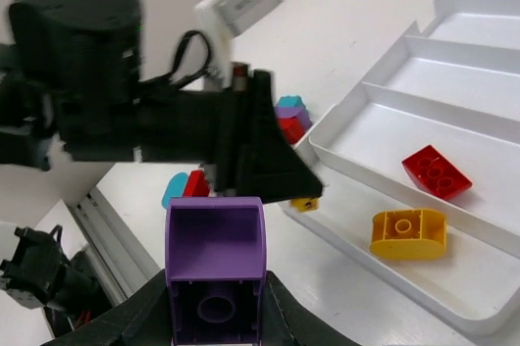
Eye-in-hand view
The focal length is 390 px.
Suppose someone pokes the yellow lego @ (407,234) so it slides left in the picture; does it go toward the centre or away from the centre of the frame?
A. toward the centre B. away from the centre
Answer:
A.
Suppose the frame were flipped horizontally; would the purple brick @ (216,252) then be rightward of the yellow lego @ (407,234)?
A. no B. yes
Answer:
B.
